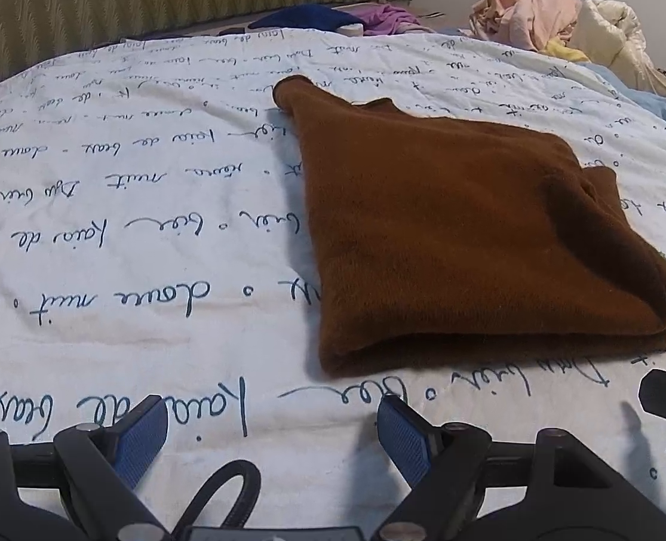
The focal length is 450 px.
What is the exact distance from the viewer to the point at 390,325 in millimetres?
171

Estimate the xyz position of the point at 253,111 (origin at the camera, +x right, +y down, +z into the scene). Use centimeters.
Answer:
(-7.2, -15.1, 39.9)

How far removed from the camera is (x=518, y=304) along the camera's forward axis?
0.176 meters

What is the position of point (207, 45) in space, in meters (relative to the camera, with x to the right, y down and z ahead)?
(-0.176, -0.338, 0.586)

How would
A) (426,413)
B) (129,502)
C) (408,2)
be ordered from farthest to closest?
(408,2), (426,413), (129,502)

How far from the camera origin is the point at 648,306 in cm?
18.7

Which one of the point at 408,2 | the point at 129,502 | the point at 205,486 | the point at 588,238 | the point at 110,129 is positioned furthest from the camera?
the point at 408,2

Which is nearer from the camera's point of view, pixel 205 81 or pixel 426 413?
pixel 426 413

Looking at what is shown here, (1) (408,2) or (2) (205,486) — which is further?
(1) (408,2)

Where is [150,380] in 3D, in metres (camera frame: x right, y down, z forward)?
(-0.075, 0.046, 0.170)

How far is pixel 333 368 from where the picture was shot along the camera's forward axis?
0.587ft

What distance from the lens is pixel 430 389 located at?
0.587 ft

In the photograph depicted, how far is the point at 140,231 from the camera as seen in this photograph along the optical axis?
0.249 m

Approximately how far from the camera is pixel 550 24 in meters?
0.856

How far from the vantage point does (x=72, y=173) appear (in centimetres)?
30.2

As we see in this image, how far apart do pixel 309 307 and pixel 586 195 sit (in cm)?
16.6

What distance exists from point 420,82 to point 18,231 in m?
0.455

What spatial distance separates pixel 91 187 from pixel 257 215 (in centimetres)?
13.3

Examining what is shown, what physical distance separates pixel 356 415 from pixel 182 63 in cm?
53.4

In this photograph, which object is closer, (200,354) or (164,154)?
(200,354)

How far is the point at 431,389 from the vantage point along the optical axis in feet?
0.587

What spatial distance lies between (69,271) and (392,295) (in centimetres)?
17.4

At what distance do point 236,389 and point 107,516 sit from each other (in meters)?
0.115
